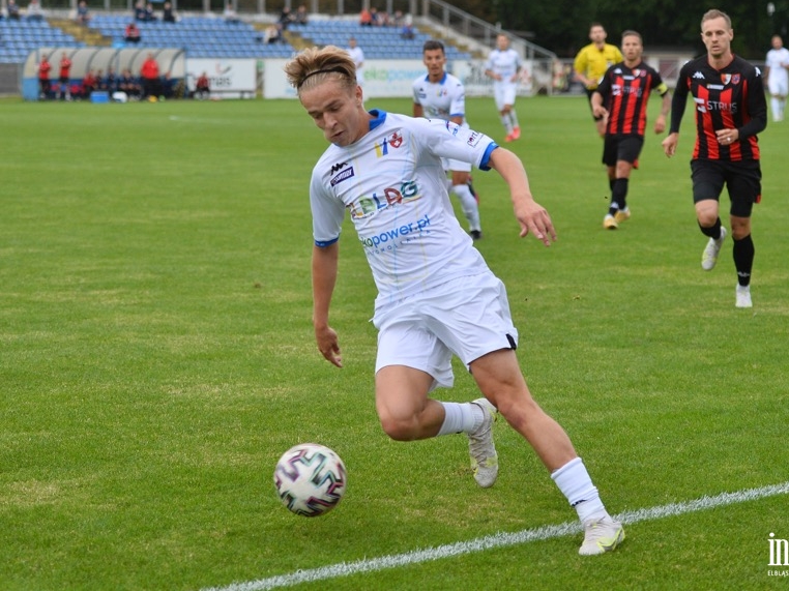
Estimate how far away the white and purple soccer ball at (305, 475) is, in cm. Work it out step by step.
Endpoints: (309, 443), (309, 517)
Physical span ≈ 30.0 cm
Apparent span = 517 - 443 = 74 px
Focal length ≈ 1260 px
Distance from the camera = focal length * physical span / apparent span = 1260 * 30.0 / 74 = 510.8 cm
